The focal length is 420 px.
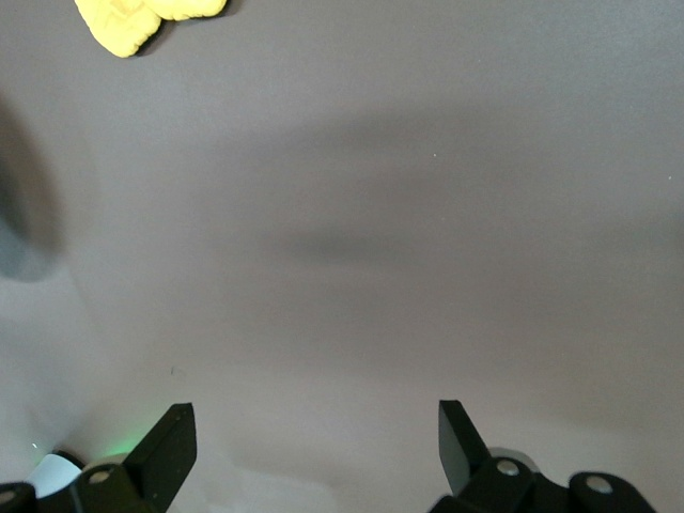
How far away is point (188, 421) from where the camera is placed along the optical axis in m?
0.145

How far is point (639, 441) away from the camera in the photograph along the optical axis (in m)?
0.395

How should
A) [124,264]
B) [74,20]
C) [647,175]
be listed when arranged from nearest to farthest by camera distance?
[647,175], [74,20], [124,264]

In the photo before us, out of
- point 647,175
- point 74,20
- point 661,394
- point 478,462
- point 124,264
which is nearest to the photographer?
point 478,462

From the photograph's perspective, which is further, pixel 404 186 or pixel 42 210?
pixel 42 210

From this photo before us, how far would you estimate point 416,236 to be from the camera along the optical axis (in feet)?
1.280

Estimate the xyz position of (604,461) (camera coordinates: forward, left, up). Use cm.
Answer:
(41.6, -26.4, -20.6)

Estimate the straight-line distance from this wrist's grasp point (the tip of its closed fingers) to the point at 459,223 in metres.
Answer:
0.253

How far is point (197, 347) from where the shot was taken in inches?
22.12

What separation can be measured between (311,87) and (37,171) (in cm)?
40.7

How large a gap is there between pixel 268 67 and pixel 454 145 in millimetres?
182

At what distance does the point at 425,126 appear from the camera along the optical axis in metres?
0.348

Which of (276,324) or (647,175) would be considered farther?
(276,324)

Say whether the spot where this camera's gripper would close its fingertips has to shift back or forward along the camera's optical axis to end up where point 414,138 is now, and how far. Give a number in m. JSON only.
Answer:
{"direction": "forward", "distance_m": 0.191}

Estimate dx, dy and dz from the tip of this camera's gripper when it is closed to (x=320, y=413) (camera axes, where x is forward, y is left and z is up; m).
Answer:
(0.366, 0.021, -0.139)

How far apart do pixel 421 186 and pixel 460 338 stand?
0.160 meters

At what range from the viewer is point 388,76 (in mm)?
342

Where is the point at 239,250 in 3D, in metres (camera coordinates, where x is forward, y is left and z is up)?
(0.469, 0.119, 0.009)

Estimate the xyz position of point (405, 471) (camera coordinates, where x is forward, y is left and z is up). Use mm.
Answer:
(519, -77, -270)

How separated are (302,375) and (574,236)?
33.9cm

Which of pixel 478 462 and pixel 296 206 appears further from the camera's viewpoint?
pixel 296 206

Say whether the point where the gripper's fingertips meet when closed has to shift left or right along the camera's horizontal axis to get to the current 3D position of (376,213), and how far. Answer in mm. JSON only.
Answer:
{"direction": "right", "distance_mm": 41}

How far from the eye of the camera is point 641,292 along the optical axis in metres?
0.342

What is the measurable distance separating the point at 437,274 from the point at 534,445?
219 millimetres

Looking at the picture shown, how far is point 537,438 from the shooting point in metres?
0.432

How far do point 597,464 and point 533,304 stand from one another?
7.67 inches

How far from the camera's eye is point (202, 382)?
58.7 cm
